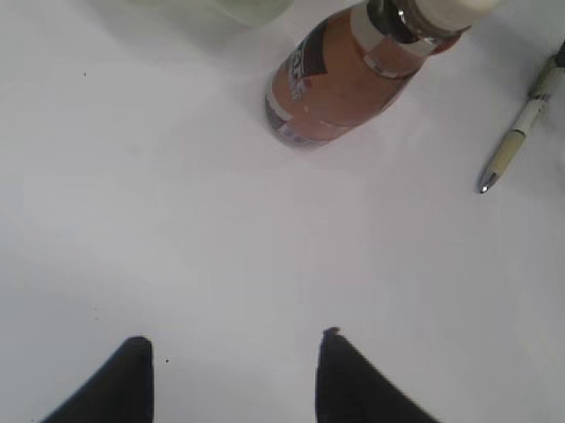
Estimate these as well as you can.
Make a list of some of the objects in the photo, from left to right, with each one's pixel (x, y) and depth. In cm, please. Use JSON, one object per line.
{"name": "brown bottle", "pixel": [356, 63], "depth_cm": 23.7}
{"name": "pen", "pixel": [548, 79], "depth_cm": 38.7}

